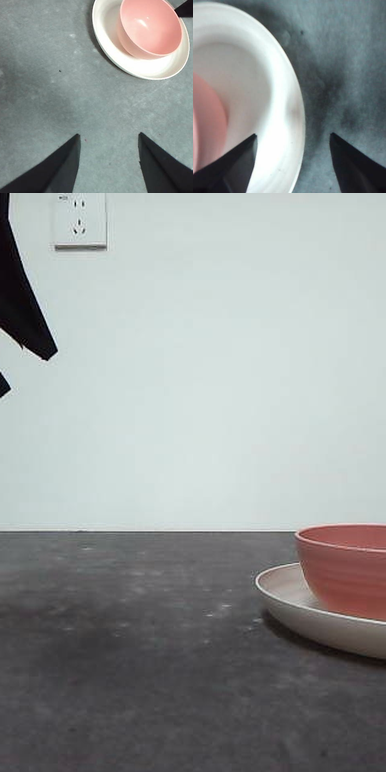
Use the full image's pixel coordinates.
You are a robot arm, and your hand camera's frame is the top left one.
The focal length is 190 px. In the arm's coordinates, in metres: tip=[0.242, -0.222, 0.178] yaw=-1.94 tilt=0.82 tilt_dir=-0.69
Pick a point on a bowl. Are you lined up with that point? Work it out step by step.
Bowl: at (150, 25)
Going straight down, the gripper lands at: (74, 158)
Offset right in the picture ≈ 0.127 m
Offset up in the picture ≈ 0.251 m
Picture right, in the arm's axes = (cos(yaw), sin(yaw)) = (cos(-1.94), sin(-1.94)) = (-0.361, -0.933)
Picture up, in the arm's axes = (-sin(yaw), cos(yaw)) = (0.933, -0.361)
Move = offset right * picture right + offset up * picture up = 0.127 * (-0.361, -0.933) + 0.251 * (0.933, -0.361) = (0.188, -0.209) m
Target = tip + move = (0.242, -0.222) + (0.188, -0.209) = (0.430, -0.431) m
Length of the move = sqrt(0.188^2 + (-0.209)^2) = 0.281 m
Lined up (within 0.02 m)? 0.281 >= 0.02, so no
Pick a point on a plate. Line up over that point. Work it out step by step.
Plate: at (140, 68)
Going straight down, the gripper lands at: (74, 158)
Offset right in the picture ≈ 0.106 m
Offset up in the picture ≈ 0.157 m
Picture right, in the arm's axes = (cos(yaw), sin(yaw)) = (cos(-1.94), sin(-1.94)) = (-0.361, -0.933)
Picture up, in the arm's axes = (-sin(yaw), cos(yaw)) = (0.933, -0.361)
Move = offset right * picture right + offset up * picture up = 0.106 * (-0.361, -0.933) + 0.157 * (0.933, -0.361) = (0.108, -0.156) m
Target = tip + move = (0.242, -0.222) + (0.108, -0.156) = (0.350, -0.378) m
Length of the move = sqrt(0.108^2 + (-0.156)^2) = 0.190 m
Lined up to begin with (within 0.02 m)? 0.190 >= 0.02, so no
